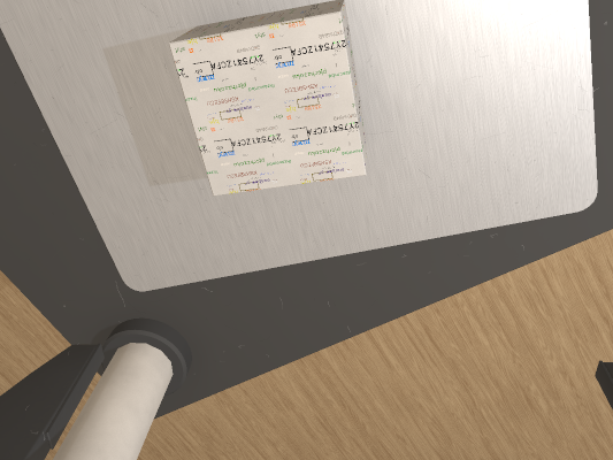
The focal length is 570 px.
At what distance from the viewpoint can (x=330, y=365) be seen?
176.5cm

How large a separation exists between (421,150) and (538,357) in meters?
1.416

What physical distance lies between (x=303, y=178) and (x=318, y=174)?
12 mm

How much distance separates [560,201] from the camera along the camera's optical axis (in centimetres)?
47.6

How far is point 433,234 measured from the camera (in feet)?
1.649

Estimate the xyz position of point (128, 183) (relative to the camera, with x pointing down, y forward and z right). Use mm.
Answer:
(-42, 508, -159)

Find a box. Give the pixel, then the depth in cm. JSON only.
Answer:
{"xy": [274, 98], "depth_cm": 38.4}

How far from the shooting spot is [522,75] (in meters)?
0.430

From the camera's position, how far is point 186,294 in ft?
1.847

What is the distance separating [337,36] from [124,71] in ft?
0.638

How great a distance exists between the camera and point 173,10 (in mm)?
433

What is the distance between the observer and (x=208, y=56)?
37.5 cm

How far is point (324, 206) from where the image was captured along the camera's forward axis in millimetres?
500

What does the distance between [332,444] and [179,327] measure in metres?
1.500

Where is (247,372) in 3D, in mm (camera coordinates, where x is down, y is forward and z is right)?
(150, 604, -62)
